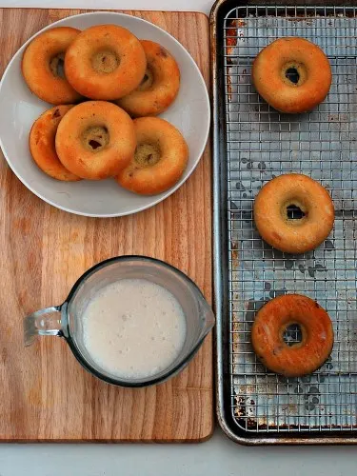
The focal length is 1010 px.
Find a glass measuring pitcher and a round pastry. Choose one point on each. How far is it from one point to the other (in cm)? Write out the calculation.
Glass measuring pitcher: pixel (104, 277), depth ≈ 97.7 cm
Round pastry: pixel (105, 62), depth ≈ 103.4 cm
Difference in the image plane ≈ 21.9 cm
Depth difference = 103.4 - 97.7 = 5.7 cm
Total distance = sqrt(difference in the image plane^2 + depth difference^2) = sqrt(21.9^2 + 5.7^2) = 22.6 cm
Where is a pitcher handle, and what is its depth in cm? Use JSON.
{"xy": [42, 324], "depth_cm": 95.5}
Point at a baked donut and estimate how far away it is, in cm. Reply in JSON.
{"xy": [292, 74], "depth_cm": 109.0}
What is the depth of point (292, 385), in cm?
103.0
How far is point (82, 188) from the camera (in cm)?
104.2
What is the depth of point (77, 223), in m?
1.048
